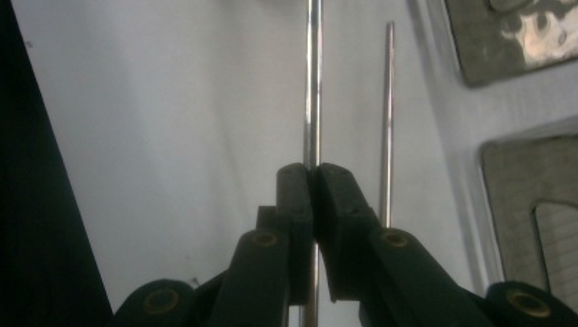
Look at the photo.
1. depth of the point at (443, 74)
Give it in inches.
7.9 inches
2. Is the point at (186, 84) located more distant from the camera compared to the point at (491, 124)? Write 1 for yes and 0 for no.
0
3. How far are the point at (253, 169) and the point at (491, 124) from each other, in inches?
6.3 inches
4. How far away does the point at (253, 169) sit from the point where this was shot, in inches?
7.0 inches
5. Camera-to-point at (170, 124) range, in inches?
6.6 inches
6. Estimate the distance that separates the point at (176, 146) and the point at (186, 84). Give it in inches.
1.3 inches
